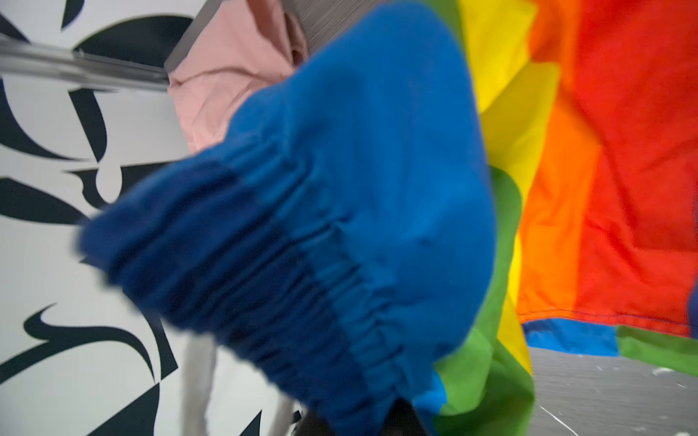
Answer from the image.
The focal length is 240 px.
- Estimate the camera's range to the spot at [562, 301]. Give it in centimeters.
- 22.1 cm.
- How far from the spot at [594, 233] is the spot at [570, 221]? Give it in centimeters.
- 1.8 cm.
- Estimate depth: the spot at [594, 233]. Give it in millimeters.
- 197 mm.
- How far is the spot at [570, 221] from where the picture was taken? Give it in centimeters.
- 20.2 cm.
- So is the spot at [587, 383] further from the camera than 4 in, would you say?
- Yep.
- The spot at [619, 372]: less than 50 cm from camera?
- Yep.
